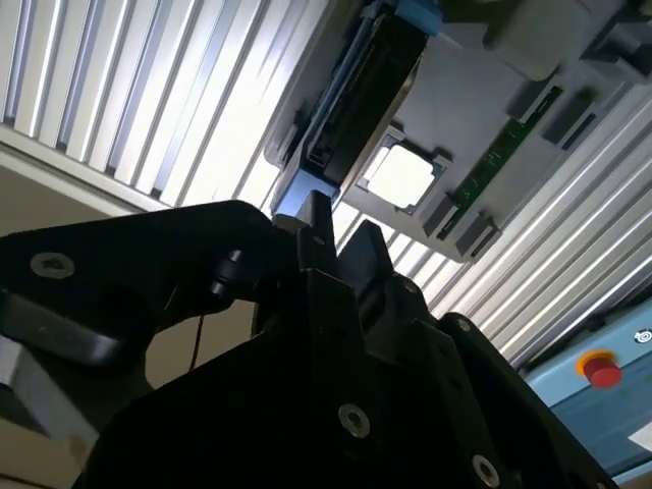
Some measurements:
Q1. Give me the depth of the spot at [564, 449].
A1. 8.4 centimetres

Q2. i need the depth for the spot at [51, 313]
A2. 6.2 centimetres

Q3. Depth order question: does the spot at [399, 334] come after the spot at [490, 157] going away from the camera? (Y/N)
A3. N

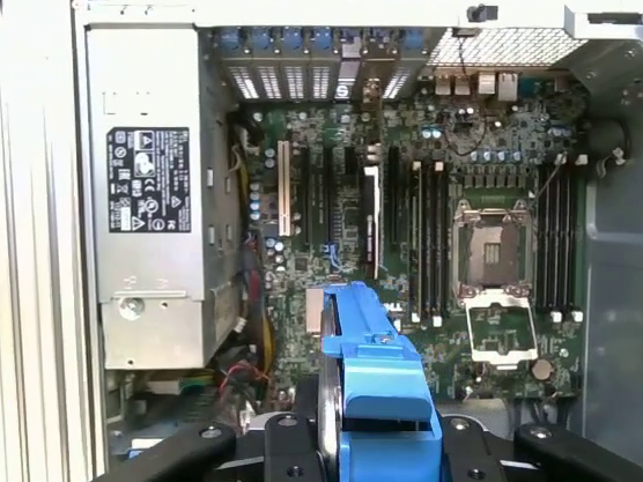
Q4. Give me the depth of the spot at [258, 141].
A4. 41.5 centimetres

Q5. i need the depth for the spot at [223, 371]
A5. 36.1 centimetres

Q6. Depth order question: does the spot at [414, 169] come after the spot at [116, 439] going away from the camera? (Y/N)
A6. Y

